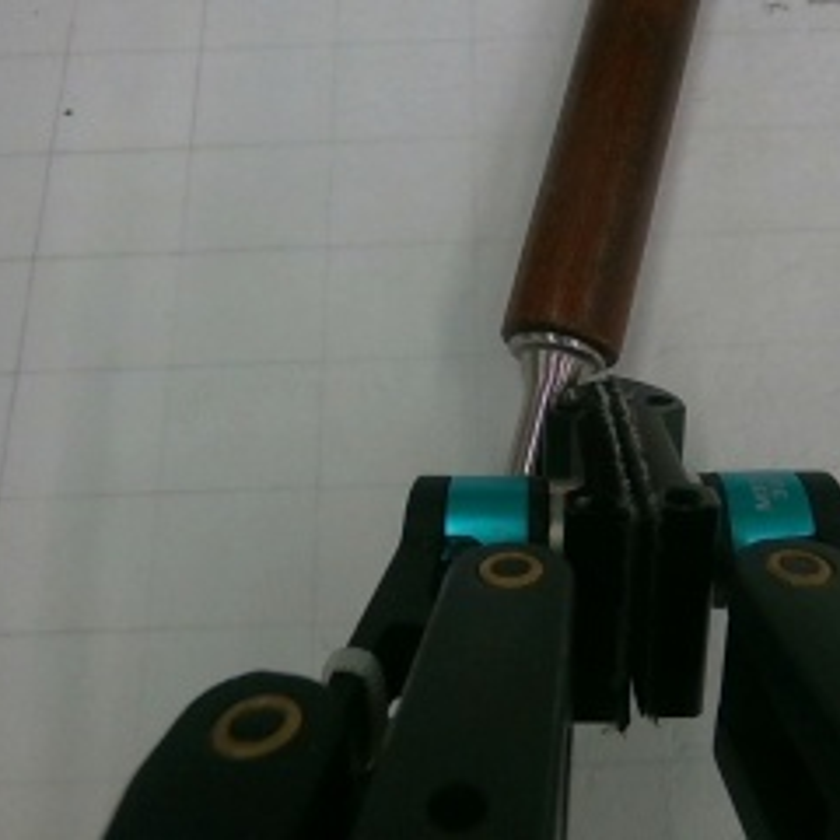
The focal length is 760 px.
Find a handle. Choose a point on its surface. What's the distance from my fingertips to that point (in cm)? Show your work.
Where the fingertips would meet: at (588, 463), depth: about 11.2 cm
Handle: at (596, 190), depth: about 11.2 cm
Forward = object depth - fingertip depth = 11.2 - 11.2 = 0.0 cm
Right of the fingertips: about 0.1 cm
Down from the fingertips: about -4.0 cm
Total distance = sqrt(forward^2 + right^2 + down^2) = sqrt(0.0^2 + 0.1^2 + (-4.0)^2) = 4.0 cm
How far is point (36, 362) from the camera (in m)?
0.12
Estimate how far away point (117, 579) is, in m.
0.11
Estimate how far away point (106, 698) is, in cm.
10.4
